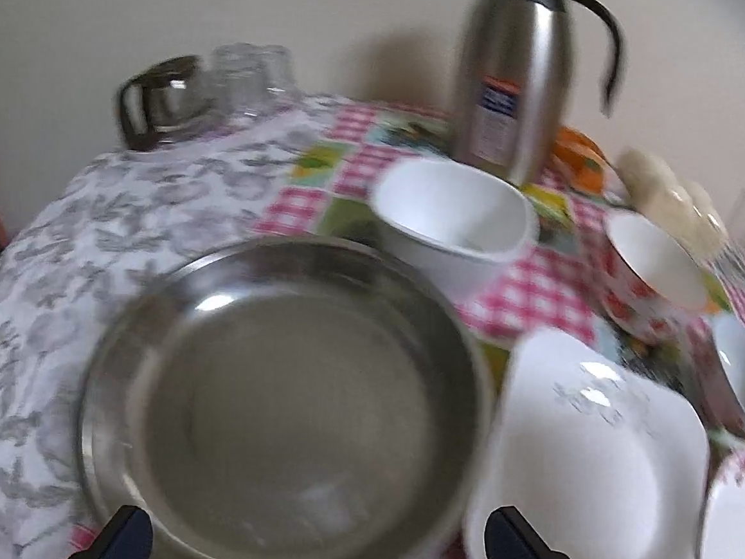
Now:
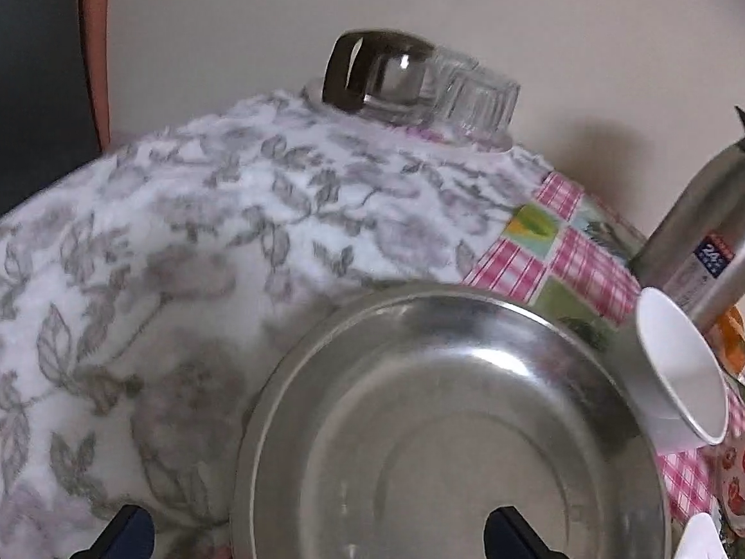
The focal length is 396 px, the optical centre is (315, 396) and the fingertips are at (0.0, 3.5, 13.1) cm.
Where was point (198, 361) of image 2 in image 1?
[66, 384]
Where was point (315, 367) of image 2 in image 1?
[114, 364]
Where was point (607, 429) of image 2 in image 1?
[391, 297]
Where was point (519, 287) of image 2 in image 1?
[298, 222]
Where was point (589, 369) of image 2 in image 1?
[351, 258]
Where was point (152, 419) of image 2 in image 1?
[46, 433]
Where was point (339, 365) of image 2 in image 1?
[131, 349]
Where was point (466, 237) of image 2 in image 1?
[247, 204]
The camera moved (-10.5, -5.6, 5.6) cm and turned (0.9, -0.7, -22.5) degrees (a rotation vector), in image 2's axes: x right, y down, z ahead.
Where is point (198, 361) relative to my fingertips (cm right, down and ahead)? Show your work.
Match in image 1: (66, 384)
Lens distortion: too large to triangulate
Depth ≈ 19.6 cm
Right of the camera ≈ -6.0 cm
Down from the camera ≈ -1.8 cm
Offset = (right, down, depth) − fingertips = (-6.0, -1.8, 19.6) − (0.0, 3.5, 13.1) = (-6.0, -5.3, 6.5) cm
Between the fingers? no
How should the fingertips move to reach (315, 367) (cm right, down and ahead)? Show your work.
Match in image 1: (114, 364)
Lens distortion: too large to triangulate
Depth ≈ 16.9 cm
Right of the camera = (x − centre x) × depth / focal length = (315 − 315) × 16.9 / 396 = 0.0 cm
Down from the camera = (y − centre y) × depth / focal length = (367 − 396) × 16.9 / 396 = -1.2 cm
Offset = (right, down, depth) − fingertips = (0.0, -1.2, 16.9) − (0.0, 3.5, 13.1) = (0.0, -4.7, 3.8) cm
Between the fingers? no
